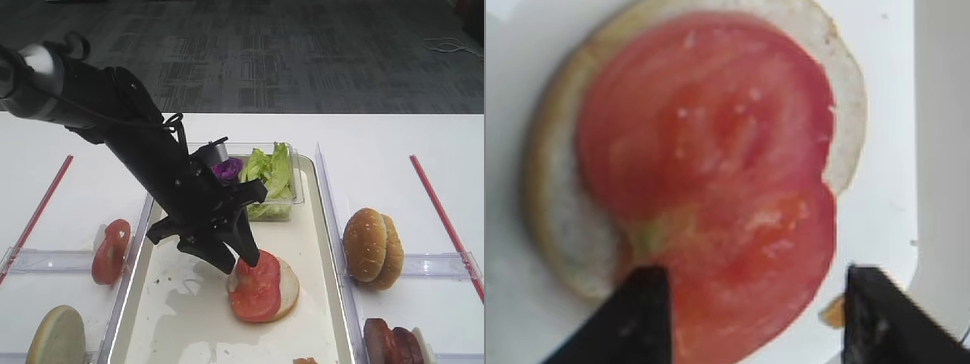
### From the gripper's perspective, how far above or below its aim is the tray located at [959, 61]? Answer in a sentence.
In gripper coordinates, the vertical delta from the gripper's pointing axis to the tray located at [959, 61] is 2.2 cm up.

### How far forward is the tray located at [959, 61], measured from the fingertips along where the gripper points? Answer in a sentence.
Along where the gripper points, the separation between its tips and the tray located at [959, 61] is 9.4 cm.

